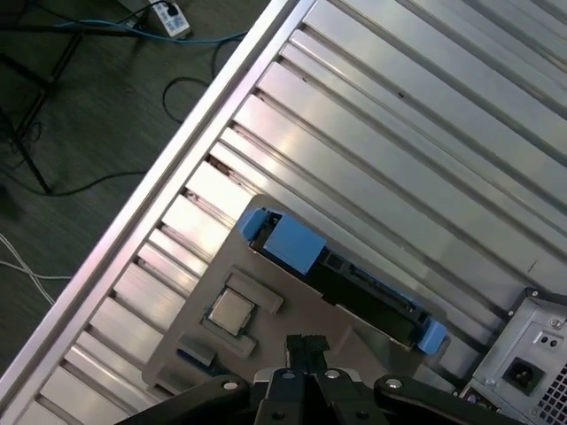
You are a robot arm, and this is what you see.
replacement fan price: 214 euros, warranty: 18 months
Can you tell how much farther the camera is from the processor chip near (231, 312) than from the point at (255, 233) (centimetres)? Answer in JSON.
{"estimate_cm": 13.8}
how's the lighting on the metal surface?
it's uneven, with a bright glare on the slats near the left and darker areas elsewhere.
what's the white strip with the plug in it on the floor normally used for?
it's normally used to power several electrical devices from one outlet.
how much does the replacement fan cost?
the replacement fan costs 214 euros.
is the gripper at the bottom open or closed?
it looks closed
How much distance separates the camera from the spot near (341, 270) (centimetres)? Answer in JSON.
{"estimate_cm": 18.3}
